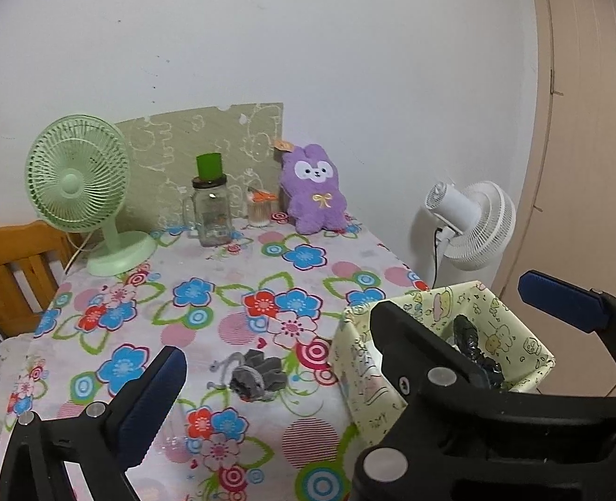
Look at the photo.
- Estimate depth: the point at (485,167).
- 36.0 in.
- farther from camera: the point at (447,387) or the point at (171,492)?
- The point at (171,492).
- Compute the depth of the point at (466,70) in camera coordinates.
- 27.7 in.
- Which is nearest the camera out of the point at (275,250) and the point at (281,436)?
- The point at (281,436).
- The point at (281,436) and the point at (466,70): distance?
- 41.7 in.
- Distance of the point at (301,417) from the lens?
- 10.5 in.
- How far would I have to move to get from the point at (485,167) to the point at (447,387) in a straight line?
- 44.4 in.
